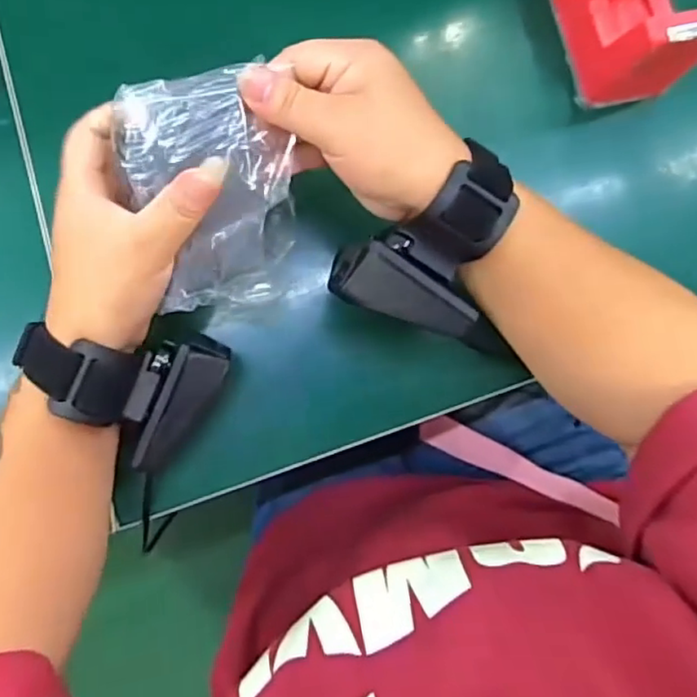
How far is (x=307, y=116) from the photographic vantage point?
0.809ft

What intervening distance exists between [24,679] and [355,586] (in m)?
0.152

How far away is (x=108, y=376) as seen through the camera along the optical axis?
0.913 ft

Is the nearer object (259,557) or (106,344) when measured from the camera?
(106,344)

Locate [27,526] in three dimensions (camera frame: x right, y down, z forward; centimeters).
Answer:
(-14.7, 7.4, 28.4)

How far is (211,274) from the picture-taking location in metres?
0.297

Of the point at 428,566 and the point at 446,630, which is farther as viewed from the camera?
the point at 428,566

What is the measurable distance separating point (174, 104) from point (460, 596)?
0.252 metres

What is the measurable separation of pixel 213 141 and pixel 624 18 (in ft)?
0.893

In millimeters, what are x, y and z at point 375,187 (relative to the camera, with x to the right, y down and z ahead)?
(10, -74, 256)

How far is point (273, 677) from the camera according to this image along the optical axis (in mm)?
298

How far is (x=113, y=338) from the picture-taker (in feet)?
0.889

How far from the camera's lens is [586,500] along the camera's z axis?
447mm

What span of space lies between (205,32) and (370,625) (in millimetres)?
504

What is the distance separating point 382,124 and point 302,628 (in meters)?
0.234

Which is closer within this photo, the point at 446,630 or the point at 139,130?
the point at 139,130

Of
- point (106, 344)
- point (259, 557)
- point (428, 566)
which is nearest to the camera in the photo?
point (106, 344)

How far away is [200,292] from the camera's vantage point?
0.303 m

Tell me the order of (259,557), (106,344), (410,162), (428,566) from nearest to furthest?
(410,162), (106,344), (428,566), (259,557)

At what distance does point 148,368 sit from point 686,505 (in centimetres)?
24.6

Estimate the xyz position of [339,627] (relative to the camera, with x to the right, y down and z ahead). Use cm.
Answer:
(-0.8, 11.9, 31.4)

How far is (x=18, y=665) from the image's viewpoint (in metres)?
0.279

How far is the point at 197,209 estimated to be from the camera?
0.256 m
